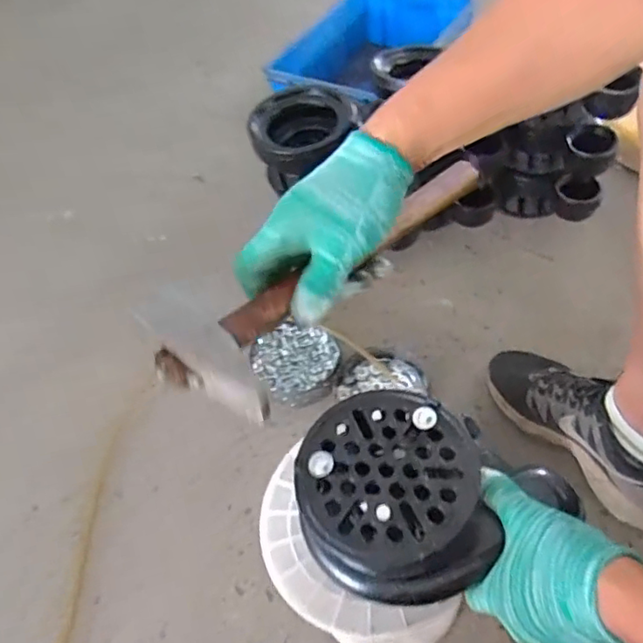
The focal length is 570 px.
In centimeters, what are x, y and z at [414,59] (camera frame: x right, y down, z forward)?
(14.3, -39.7, 86.4)

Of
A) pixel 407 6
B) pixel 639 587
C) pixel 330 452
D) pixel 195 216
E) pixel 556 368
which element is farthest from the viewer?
pixel 407 6

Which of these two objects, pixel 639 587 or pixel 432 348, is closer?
pixel 639 587

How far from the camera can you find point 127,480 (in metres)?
0.784

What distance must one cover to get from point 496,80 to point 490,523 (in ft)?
1.046

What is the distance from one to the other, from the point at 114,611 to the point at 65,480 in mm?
189

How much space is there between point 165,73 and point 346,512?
137.7 centimetres

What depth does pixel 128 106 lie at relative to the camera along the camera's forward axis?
4.631 ft

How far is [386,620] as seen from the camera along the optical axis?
0.438m

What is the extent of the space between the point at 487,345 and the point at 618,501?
278 millimetres

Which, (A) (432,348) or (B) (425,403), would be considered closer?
(B) (425,403)

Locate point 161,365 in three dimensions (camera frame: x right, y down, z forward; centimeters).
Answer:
(-9.8, 2.7, 36.1)

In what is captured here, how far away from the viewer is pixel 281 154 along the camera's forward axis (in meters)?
0.746

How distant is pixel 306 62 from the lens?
3.781 ft

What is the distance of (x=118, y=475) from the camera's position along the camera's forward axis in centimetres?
78.9

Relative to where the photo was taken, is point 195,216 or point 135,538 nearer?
point 135,538

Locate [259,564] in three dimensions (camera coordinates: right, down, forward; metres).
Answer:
(-0.074, 0.297, 0.701)

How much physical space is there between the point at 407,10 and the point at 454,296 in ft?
2.501

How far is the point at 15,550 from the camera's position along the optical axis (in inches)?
29.71

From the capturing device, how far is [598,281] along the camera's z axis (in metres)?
0.845

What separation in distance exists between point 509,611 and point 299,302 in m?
0.262

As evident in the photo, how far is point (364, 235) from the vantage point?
0.383 meters

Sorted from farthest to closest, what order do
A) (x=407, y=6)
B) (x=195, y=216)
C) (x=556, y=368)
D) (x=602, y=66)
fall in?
(x=407, y=6)
(x=195, y=216)
(x=556, y=368)
(x=602, y=66)
